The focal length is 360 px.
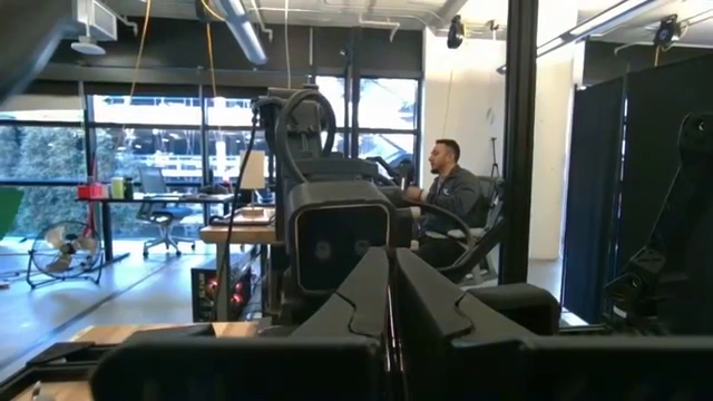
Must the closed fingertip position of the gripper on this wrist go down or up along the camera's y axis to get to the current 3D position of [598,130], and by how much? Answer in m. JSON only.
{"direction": "up", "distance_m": 0.549}

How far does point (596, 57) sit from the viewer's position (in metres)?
3.977

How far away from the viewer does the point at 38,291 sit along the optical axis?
3.124 m

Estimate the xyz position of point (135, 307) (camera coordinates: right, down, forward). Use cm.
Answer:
(-174.9, 81.3, 280.0)

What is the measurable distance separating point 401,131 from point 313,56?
136.9 centimetres

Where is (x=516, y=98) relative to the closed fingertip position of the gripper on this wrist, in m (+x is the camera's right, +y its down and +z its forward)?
(0.234, -0.183, 0.448)

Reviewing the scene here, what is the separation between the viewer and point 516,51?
0.552 m

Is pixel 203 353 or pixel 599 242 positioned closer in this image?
pixel 203 353

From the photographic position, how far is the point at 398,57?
4.338 m

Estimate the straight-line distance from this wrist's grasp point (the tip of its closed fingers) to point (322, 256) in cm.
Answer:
6.7

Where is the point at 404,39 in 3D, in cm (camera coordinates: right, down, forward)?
(55.6, -198.6, 433.9)

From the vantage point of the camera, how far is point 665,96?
2.116 m

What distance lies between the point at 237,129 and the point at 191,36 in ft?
3.869

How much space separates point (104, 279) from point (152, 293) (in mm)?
740

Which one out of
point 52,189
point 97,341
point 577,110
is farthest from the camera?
point 52,189

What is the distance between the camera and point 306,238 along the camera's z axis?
168mm

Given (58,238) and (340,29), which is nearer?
(58,238)

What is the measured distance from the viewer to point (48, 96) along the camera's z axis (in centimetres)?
393.7

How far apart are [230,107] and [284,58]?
2.791 ft

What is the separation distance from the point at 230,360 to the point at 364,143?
14.197 feet

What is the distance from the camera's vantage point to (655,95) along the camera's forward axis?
216.7 centimetres

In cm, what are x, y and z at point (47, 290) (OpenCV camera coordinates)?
(-275.3, 76.1, 315.5)

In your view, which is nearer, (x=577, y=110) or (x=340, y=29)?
(x=577, y=110)

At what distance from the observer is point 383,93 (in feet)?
14.131

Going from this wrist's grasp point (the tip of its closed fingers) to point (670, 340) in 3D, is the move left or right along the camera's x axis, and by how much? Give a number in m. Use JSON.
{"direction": "right", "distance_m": 0.021}

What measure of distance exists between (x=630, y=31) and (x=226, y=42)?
457.0 cm

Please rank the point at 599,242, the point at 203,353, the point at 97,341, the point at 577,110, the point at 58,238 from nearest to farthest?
the point at 203,353 < the point at 97,341 < the point at 599,242 < the point at 577,110 < the point at 58,238
